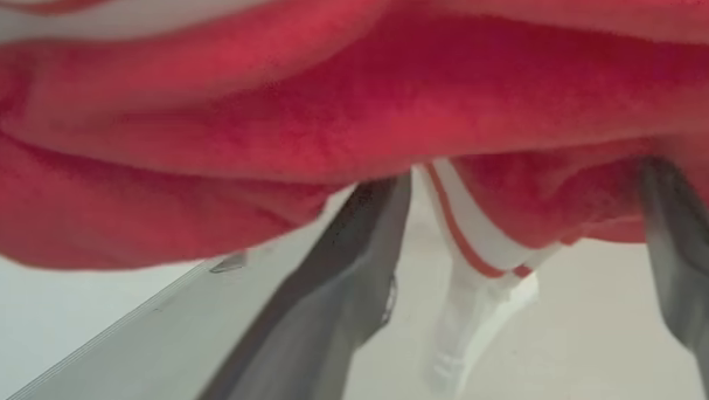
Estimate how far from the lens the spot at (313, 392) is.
7.4 cm

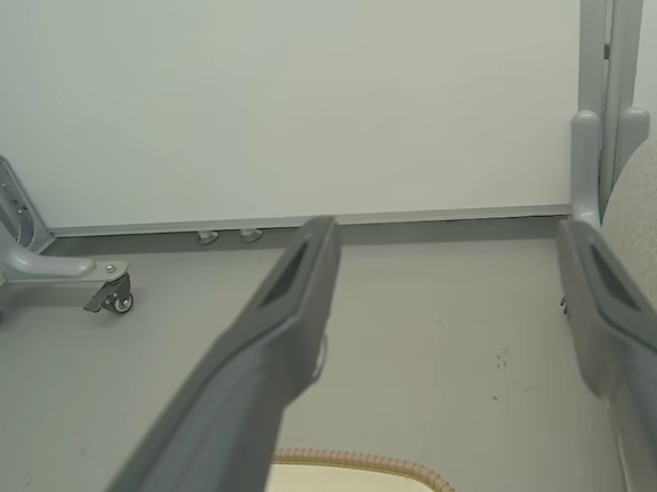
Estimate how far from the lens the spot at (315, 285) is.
9.5 cm

